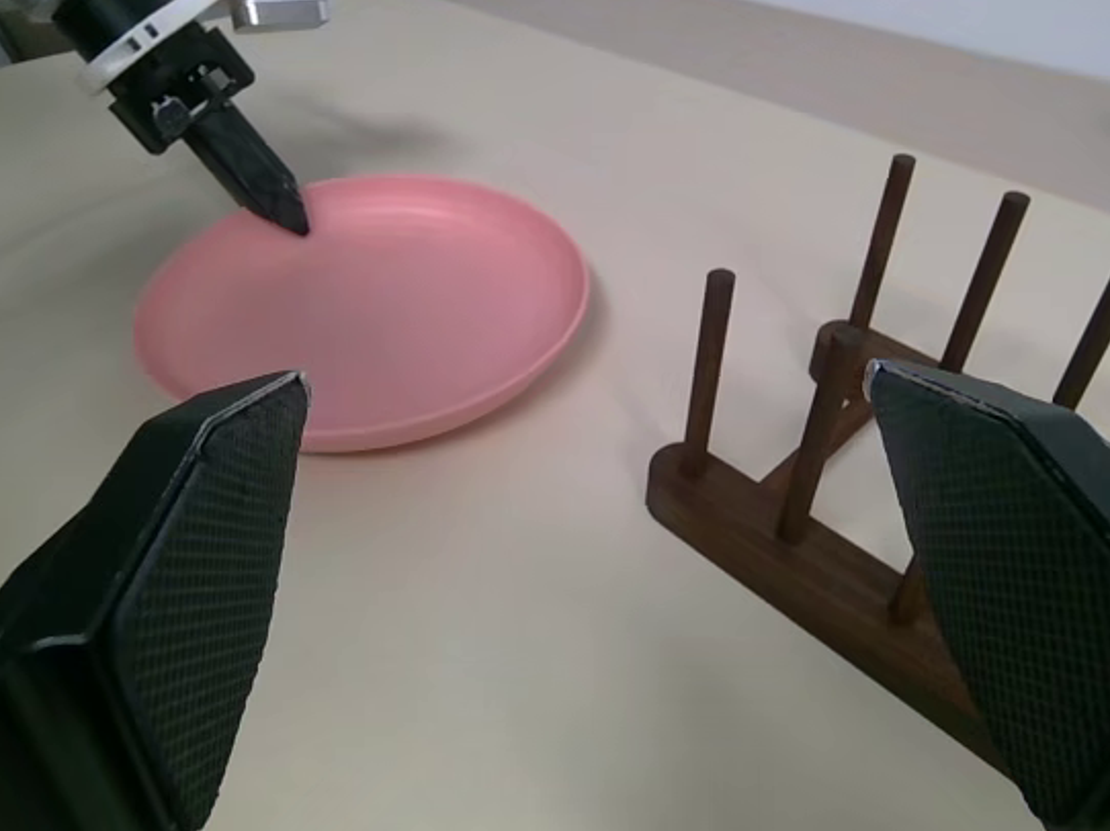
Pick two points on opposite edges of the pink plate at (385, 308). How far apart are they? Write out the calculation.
Actual span ≈ 19.0 cm
Edges: (138, 350), (587, 275)
Apparent span = √((587 − 138)² + (350 − 275)²) = 455 px
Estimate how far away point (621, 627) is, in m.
0.249
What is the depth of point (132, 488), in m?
0.067
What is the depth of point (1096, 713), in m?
0.063
